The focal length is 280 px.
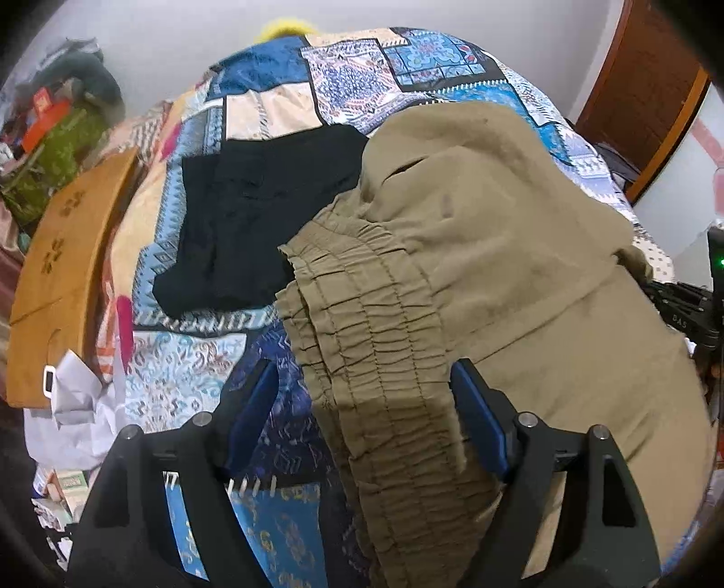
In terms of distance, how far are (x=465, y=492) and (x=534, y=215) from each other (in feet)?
0.499

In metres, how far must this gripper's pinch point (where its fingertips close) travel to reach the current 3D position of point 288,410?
0.063

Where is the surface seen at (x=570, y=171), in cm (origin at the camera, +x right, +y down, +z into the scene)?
(32.2, -18.7, 31.2)

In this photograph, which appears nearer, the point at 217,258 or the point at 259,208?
the point at 217,258

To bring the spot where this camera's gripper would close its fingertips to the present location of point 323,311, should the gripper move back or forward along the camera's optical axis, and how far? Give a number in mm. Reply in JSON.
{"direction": "back", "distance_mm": 20}

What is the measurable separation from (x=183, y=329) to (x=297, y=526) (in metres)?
0.198

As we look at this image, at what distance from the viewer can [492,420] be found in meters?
0.067

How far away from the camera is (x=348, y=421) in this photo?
9.7 centimetres

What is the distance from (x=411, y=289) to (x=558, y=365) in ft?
0.255

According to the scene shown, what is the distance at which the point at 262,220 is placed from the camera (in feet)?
0.867

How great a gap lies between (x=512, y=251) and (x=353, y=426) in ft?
0.352

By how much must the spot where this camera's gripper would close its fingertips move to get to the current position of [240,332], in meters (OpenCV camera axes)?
(-0.110, 0.002, 0.101)

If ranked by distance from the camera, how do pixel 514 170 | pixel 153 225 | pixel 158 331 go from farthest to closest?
pixel 153 225, pixel 158 331, pixel 514 170

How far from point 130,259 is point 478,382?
1.074 feet

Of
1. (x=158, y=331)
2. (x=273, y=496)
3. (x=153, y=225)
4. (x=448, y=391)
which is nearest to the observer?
(x=448, y=391)

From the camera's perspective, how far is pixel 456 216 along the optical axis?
134 mm

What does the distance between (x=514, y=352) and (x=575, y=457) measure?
61 millimetres

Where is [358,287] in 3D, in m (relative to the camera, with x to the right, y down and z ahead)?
(-0.002, -0.002, 0.116)

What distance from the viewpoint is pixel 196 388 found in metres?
0.180

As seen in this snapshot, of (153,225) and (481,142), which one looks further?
(153,225)

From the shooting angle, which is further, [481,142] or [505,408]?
[481,142]

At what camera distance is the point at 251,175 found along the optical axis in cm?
29.9

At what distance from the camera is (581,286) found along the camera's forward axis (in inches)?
4.67

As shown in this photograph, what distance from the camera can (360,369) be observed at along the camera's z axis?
0.344 ft

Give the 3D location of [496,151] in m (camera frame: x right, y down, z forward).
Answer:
(0.099, -0.104, 0.171)

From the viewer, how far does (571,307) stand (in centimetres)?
11.4

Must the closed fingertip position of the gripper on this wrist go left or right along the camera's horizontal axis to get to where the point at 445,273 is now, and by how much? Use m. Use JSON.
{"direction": "right", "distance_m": 0.037}
